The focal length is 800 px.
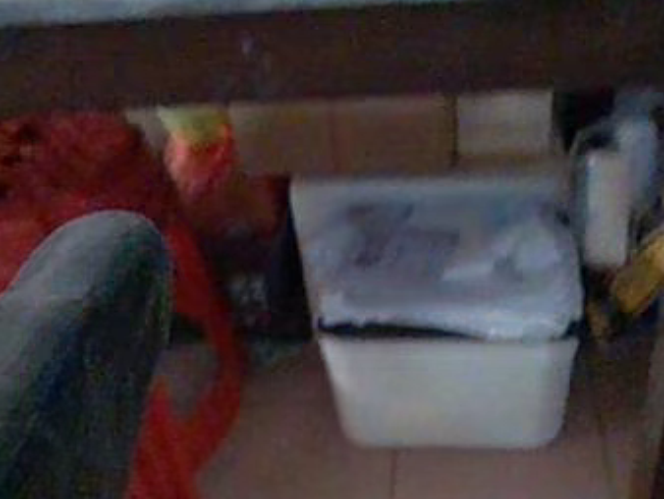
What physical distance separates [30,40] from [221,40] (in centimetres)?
12.7

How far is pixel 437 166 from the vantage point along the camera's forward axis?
1090mm

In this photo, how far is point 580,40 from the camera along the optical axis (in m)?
0.49

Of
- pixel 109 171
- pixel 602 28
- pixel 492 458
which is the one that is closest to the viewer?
pixel 602 28

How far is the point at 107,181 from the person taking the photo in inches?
33.75

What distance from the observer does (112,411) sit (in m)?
0.08

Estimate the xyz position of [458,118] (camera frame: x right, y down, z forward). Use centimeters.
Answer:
(17.5, -18.0, 108.4)

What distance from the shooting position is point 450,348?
0.94 m

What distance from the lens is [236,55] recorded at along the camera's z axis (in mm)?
518

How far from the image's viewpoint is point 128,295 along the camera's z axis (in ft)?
0.29

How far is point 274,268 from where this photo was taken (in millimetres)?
1212

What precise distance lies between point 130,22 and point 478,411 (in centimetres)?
69.1

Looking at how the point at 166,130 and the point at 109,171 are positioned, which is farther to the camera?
the point at 166,130

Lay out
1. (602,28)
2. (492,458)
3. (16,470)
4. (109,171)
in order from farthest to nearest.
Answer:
1. (492,458)
2. (109,171)
3. (602,28)
4. (16,470)

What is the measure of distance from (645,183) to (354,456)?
0.52 m

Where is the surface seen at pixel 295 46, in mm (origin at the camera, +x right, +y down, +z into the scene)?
(-23, -131, 508)

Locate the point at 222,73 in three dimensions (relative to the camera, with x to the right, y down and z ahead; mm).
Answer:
(-72, -117, 530)

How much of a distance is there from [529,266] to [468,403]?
196 mm

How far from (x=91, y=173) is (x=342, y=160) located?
0.37 m

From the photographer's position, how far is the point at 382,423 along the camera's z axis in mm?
1055

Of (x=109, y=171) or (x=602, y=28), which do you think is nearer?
(x=602, y=28)

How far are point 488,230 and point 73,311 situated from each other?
0.95m
